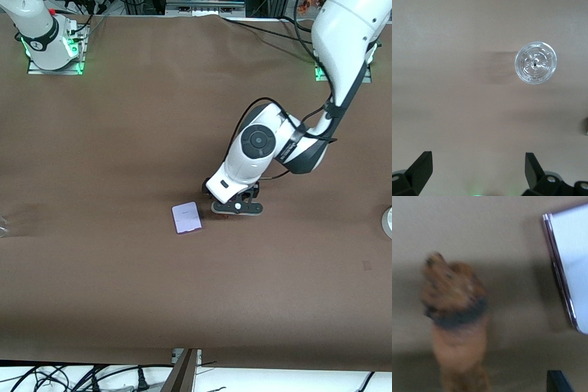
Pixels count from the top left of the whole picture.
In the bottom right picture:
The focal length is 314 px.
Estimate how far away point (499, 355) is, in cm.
22.3
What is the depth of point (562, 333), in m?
0.227
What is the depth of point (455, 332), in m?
0.166
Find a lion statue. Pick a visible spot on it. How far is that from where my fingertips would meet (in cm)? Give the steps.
Where the fingertips would meet: pixel (455, 377), depth: about 16.4 cm
Lion statue: pixel (455, 335), depth: about 16.7 cm
Ahead = object depth - fingertip depth = 16.7 - 16.4 = 0.3 cm
Right of the fingertips: about 0.0 cm
Down from the fingertips: about -2.1 cm
Straight-line distance = sqrt(ahead^2 + right^2 + down^2) = sqrt(0.3^2 + 0.0^2 + (-2.1)^2) = 2.1 cm
